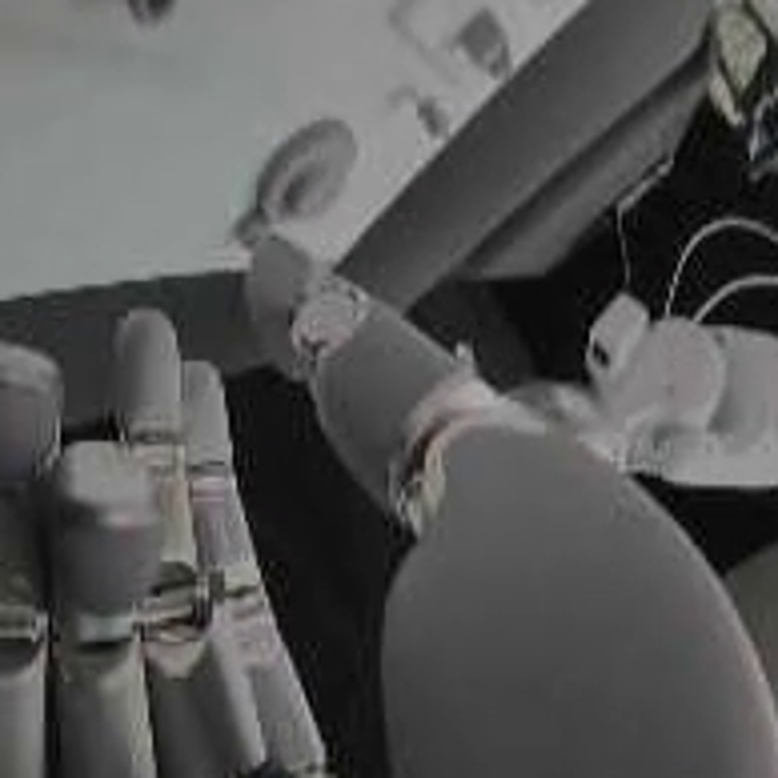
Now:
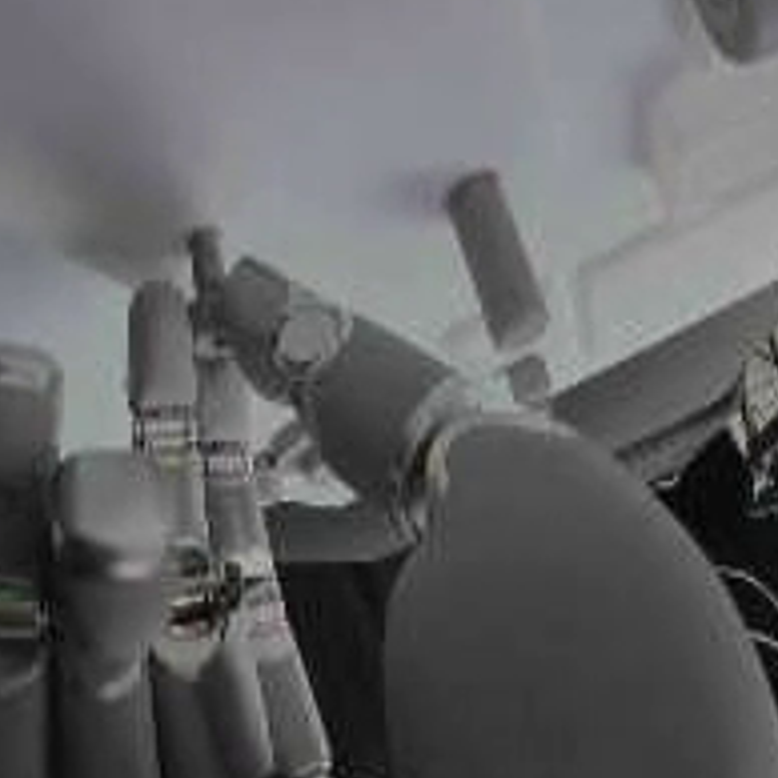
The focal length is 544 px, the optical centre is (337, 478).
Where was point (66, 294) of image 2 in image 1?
[20, 71]
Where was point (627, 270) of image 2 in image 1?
out of view
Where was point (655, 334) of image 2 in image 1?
out of view
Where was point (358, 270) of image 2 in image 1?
out of view
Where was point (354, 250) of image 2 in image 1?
out of view
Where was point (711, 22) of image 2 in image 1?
out of view
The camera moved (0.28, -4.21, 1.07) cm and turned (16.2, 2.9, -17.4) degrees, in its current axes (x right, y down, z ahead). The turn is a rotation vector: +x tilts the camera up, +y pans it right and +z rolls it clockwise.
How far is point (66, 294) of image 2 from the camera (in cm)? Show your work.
Match in image 1: (20, 71)
Lens distortion: too large to triangulate
Estimated depth ≈ 13.9 cm
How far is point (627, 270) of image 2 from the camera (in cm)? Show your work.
Match in image 1: out of view, so can't triangulate
Estimated depth ≈ 23.3 cm
